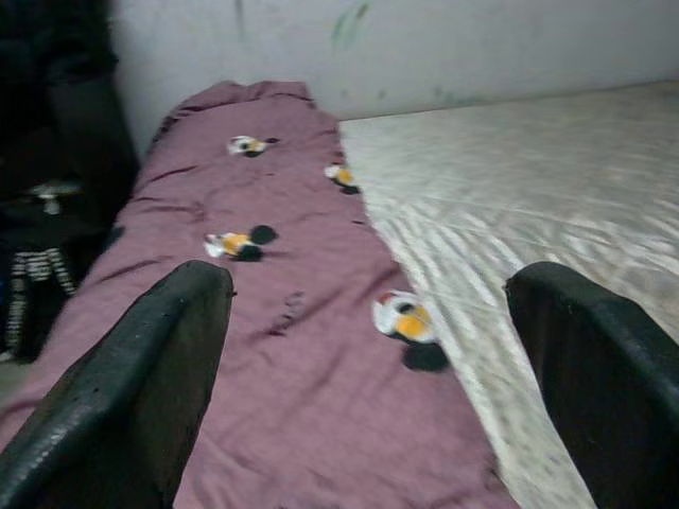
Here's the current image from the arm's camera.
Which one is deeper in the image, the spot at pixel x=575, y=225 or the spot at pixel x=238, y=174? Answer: The spot at pixel x=238, y=174.
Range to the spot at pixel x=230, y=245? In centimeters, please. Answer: The spot at pixel x=230, y=245 sits about 69.2 centimetres away.
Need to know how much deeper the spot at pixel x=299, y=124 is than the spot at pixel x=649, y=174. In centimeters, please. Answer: I'd say 27.7 centimetres.
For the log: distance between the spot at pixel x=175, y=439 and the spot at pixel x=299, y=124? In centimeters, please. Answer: It's about 111.2 centimetres.
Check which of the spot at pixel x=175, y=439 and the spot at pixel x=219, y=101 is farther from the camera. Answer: Probably the spot at pixel x=219, y=101.
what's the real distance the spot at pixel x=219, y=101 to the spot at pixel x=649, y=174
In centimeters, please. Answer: About 104.3 centimetres apart.
